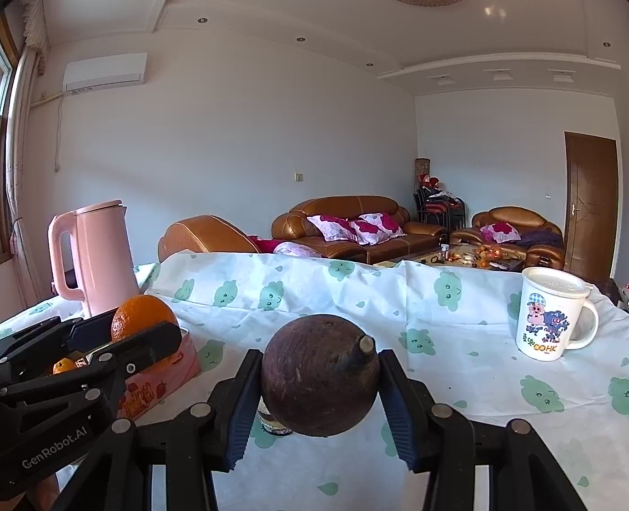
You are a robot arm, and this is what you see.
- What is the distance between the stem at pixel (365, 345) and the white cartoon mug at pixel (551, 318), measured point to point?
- About 28.6 cm
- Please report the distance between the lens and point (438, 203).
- About 377.4 cm
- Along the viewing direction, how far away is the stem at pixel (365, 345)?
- About 8.6 cm
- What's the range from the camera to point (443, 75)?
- About 318.2 cm
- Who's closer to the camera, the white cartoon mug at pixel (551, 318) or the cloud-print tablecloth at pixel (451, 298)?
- The white cartoon mug
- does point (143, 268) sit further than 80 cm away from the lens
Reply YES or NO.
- NO
